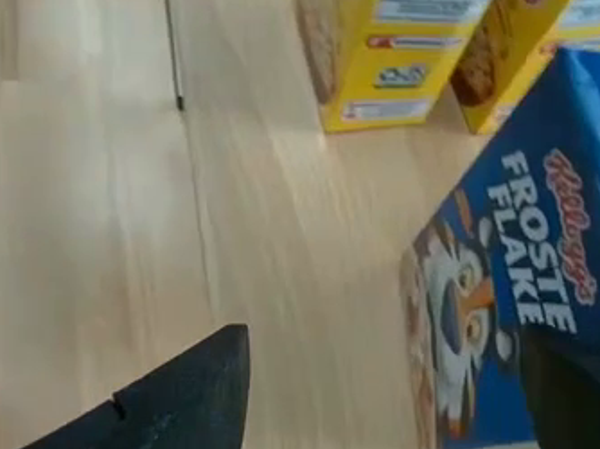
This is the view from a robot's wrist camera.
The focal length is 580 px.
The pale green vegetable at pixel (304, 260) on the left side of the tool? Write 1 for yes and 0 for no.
pale green vegetable not visible
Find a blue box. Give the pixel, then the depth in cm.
(595, 264), 10.3 centimeters
